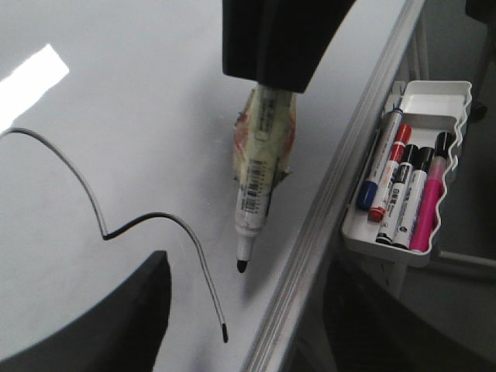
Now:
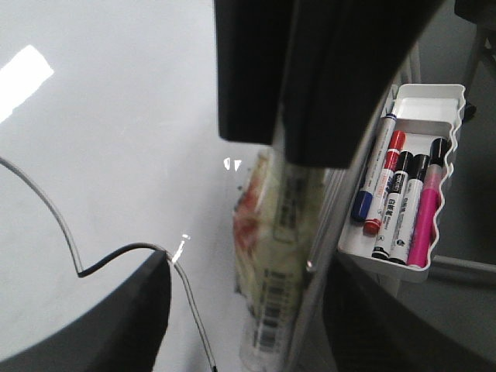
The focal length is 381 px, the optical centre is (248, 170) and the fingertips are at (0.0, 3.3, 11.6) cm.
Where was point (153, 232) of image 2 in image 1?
[170, 201]
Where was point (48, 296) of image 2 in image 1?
[77, 255]
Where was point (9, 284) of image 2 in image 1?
[41, 243]
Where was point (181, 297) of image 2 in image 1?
[195, 260]
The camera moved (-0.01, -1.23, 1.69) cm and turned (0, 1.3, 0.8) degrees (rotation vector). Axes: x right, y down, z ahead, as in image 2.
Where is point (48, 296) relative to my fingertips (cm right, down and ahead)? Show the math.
In image 1: (77, 255)
Lens distortion: small
Without the rotation = (77, 255) rotated by (0, -1.3, -0.8) degrees = (68, 258)
Parallax in y = 258 − 296 = -38 px
Pixels from centre = 258 − 170 = 88 px
Depth = (focal length × move down − pixels from centre × move ahead) ÷ parallax = (381 × (-1.23) − 88 × 1.69) ÷ (-38) = (-468.63 − 148.72) ÷ (-38) = -617.35 ÷ (-38) = 16.2 cm
Right of the camera ≈ -8.3 cm
Down from the camera ≈ 5.3 cm
Offset = (right, down, depth) − fingertips = (-8.3, 5.3, 16.2) − (0.0, 3.3, 11.6) = (-8.3, 2.0, 4.6) cm
Would the fingertips close on that exact spot? no
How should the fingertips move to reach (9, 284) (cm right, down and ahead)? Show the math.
In image 1: (41, 243)
Lens distortion: small
Without the rotation = (41, 243) rotated by (0, -1.3, -0.8) degrees = (31, 247)
Parallax in y = 247 − 284 = -37 px
Pixels from centre = 247 − 170 = 77 px
Depth = (focal length × move down − pixels from centre × move ahead) ÷ parallax = (381 × (-1.23) − 77 × 1.69) ÷ (-37) = (-468.63 − 130.13) ÷ (-37) = -598.76 ÷ (-37) = 16.2 cm
Right of the camera ≈ -10.0 cm
Down from the camera ≈ 4.8 cm
Offset = (right, down, depth) − fingertips = (-10.0, 4.8, 16.2) − (0.0, 3.3, 11.6) = (-10.0, 1.5, 4.6) cm
Would the fingertips close on that exact spot? no
